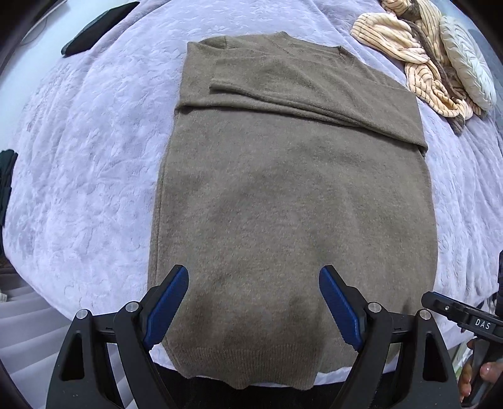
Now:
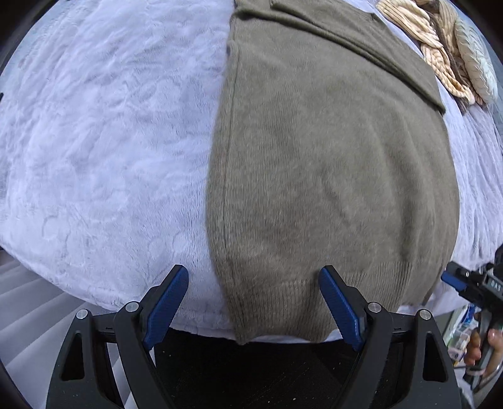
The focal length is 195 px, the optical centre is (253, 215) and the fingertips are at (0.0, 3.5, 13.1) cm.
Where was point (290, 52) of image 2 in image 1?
[222, 148]
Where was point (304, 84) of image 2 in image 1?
[241, 177]
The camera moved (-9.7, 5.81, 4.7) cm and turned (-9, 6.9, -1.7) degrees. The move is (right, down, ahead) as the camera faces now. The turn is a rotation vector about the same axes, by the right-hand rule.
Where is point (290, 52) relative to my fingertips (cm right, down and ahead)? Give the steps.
Match in image 1: (222, 148)
Lens distortion: too large to triangulate
Depth ≈ 14.7 cm
Right of the camera ≈ 3.9 cm
Down from the camera ≈ -17.0 cm
From the fingertips = (right, down, depth) - fingertips = (3.9, -17.0, 14.7) - (0.0, 3.5, 13.1) = (3.9, -20.5, 1.6) cm
If I closed now, would that point be between the fingertips? no
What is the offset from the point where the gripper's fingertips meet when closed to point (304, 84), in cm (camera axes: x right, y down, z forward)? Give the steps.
Match in image 1: (241, 177)
Lens distortion: too large to triangulate
Depth ≈ 14.6 cm
Right of the camera ≈ 4.7 cm
Down from the camera ≈ -12.1 cm
From the fingertips = (right, down, depth) - fingertips = (4.7, -12.1, 14.6) - (0.0, 3.5, 13.1) = (4.7, -15.6, 1.5) cm
If I closed now, would that point be between the fingertips? no
